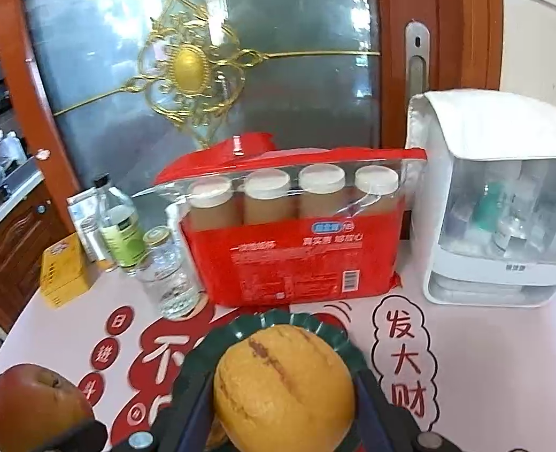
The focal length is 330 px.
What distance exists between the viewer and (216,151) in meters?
0.388

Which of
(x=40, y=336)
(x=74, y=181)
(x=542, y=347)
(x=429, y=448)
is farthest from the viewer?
(x=74, y=181)

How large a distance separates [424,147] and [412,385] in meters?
0.302

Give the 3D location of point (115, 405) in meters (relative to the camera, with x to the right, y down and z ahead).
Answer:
(-0.226, 0.232, 0.356)

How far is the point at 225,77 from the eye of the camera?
481 mm

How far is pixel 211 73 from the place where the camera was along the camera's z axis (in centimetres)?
47.7

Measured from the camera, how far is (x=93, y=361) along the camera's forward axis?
1.376 feet

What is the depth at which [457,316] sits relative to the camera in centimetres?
41.2

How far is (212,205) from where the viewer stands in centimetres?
37.7

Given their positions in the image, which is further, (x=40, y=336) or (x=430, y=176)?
(x=40, y=336)

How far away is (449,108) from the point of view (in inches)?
11.84

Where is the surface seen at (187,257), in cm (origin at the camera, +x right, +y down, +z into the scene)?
(-13.2, 4.3, 46.5)

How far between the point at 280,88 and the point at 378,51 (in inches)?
6.43

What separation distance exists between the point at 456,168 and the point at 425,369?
0.248 meters

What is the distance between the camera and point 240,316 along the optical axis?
0.429 meters

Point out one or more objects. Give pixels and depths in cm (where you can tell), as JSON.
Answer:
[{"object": "apple", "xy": [37, 413]}, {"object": "yellow-orange striped fruit", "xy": [285, 394], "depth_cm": 8.6}, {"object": "round table", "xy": [523, 404], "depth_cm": 28.1}]

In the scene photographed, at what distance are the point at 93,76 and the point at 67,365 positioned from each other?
0.503 meters
